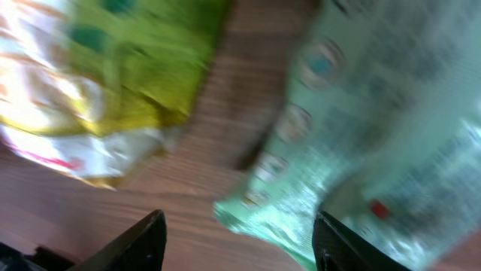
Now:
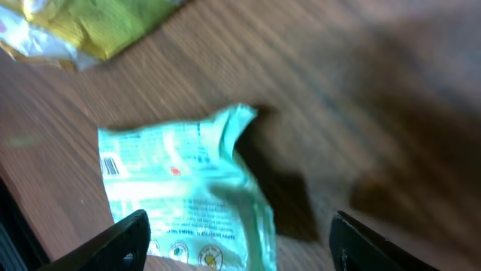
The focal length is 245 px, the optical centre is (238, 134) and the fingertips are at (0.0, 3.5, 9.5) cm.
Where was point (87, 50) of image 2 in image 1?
[168, 122]
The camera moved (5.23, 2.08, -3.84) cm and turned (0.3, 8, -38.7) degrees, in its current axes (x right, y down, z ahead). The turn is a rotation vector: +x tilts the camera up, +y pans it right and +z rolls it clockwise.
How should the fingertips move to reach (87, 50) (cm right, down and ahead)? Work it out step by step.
In image 1: (168, 122)
Lens distortion: small
Corrected for the turn = (168, 122) rotated by (-0.3, -8, 38.7) degrees = (156, 68)
Disparity in x = 156 − 87 = 69 px
Pixels from centre = 156 − 238 = -82 px
Depth = (focal length × move right − pixels from centre × move ahead) ÷ disparity = (245 × 5.23 − (-82) × (-3.84)) ÷ 69 = (1281.35 − 314.88) ÷ 69 = 966.47 ÷ 69 = 14.0 cm
Right of the camera = (x − centre x) × depth ÷ focal length = (87 − 238) × 14.0 ÷ 245 = -8.6 cm
Down from the camera = (y − centre y) × depth ÷ focal length = (50 − 134) × 14.0 ÷ 245 = -4.8 cm
Offset = (right, down, depth) − fingertips = (-8.6, -4.8, 14.0) − (0.0, 3.5, 9.5) = (-8.6, -8.3, 4.5) cm
Between the fingers? no
